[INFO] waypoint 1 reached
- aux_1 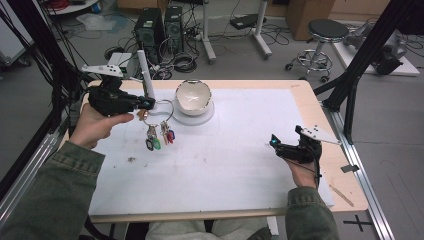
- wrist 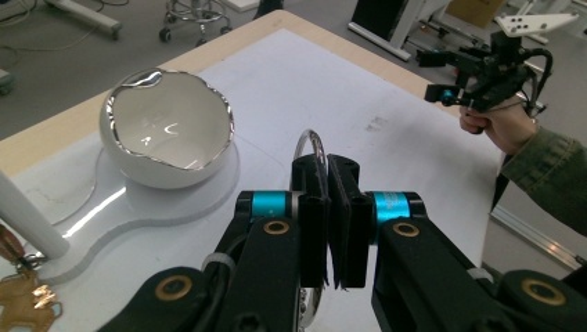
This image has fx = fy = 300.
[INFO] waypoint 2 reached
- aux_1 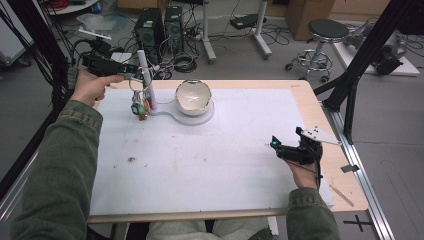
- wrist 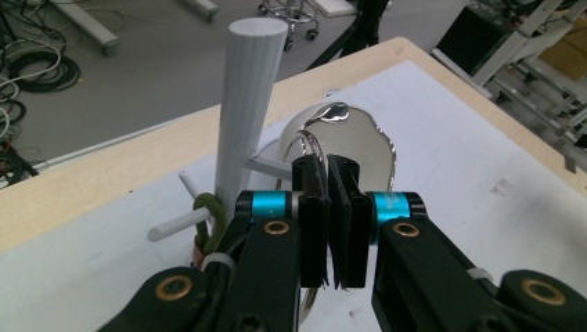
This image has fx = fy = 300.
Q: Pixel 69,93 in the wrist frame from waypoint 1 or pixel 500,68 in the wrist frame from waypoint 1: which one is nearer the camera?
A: The nearer one is pixel 500,68 in the wrist frame from waypoint 1.
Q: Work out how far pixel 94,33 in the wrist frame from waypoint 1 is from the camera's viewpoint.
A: 1.55 m.
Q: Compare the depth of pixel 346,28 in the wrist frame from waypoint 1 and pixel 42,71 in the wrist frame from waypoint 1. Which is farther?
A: Pixel 346,28 in the wrist frame from waypoint 1, it's more distant.
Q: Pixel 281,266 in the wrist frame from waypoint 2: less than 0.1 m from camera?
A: yep
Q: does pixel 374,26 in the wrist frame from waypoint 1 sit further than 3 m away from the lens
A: nope
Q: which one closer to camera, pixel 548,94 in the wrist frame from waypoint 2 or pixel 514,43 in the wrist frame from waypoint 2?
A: Looks like pixel 514,43 in the wrist frame from waypoint 2.
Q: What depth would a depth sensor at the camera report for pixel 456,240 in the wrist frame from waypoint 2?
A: 0.40 m, roughly.
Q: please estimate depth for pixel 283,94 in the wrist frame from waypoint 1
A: About 0.51 m.
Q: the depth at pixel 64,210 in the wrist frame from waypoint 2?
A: That's 0.31 m.
